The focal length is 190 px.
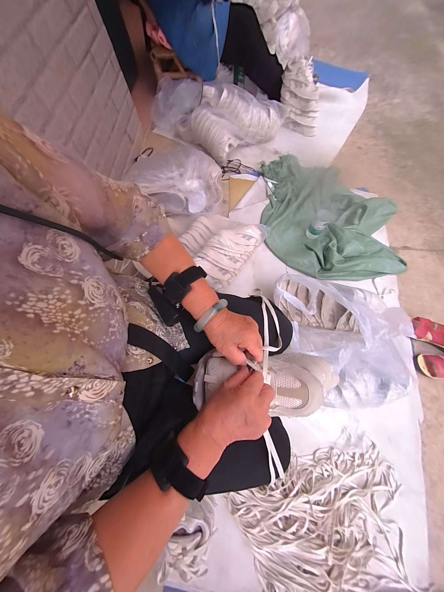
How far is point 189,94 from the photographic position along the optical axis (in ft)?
3.457

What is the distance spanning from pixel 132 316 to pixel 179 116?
131.0cm

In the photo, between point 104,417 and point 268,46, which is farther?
point 268,46

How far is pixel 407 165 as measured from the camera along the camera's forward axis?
3.630 ft

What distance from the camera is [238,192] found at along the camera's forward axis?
1.013 meters

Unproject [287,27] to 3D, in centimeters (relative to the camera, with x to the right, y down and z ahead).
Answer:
(38.5, -157.4, 112.8)

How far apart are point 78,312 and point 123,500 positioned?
0.202 m

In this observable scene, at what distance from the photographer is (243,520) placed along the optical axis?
56.8 cm

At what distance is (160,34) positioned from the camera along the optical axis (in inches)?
38.70

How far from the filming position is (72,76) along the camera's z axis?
25.40 inches

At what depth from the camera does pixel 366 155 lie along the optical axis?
3.578 feet

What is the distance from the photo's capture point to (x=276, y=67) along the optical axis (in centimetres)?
111.4

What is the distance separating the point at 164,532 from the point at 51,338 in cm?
21.9

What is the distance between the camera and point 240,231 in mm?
764

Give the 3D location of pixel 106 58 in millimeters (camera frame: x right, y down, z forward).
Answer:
(-465, -962, 781)

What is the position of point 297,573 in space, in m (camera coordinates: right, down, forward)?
(0.210, 0.774, 0.538)

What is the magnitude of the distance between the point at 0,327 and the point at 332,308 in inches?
29.88

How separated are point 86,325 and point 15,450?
3.76 inches

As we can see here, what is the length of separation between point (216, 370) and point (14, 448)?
234mm

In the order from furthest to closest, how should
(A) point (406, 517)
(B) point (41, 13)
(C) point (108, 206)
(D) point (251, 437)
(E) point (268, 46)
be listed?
(E) point (268, 46)
(A) point (406, 517)
(B) point (41, 13)
(D) point (251, 437)
(C) point (108, 206)

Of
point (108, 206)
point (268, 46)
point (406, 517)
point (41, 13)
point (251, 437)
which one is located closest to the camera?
point (108, 206)

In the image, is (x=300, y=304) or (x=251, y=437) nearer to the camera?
(x=251, y=437)

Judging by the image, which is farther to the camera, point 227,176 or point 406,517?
point 227,176
